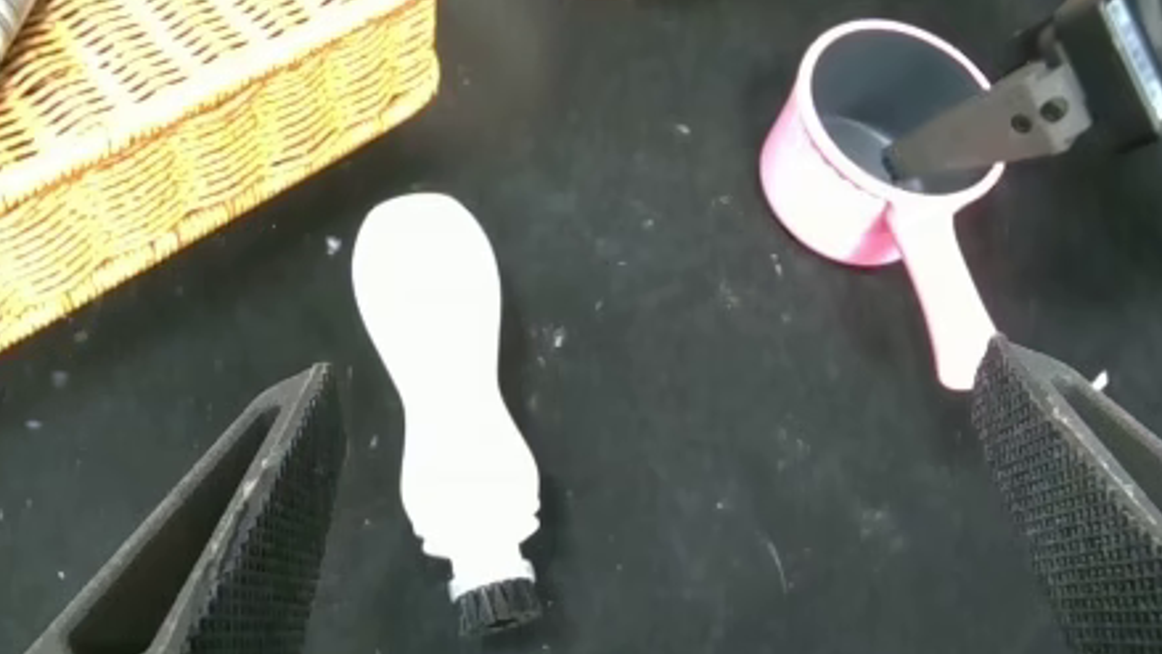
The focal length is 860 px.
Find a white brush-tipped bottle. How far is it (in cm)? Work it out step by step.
Location: (427, 276)
Edge pixels: (407, 196), (502, 625)
Size in the image = √((502 − 407)² + (625 − 196)²) = 439 px
True size ≈ 14.7 cm
Depth = focal length × true size / size in the image = 860 × 14.7 / 439 = 28.8 cm
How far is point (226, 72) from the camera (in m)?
0.264
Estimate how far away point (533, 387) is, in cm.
31.1
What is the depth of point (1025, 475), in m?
0.107
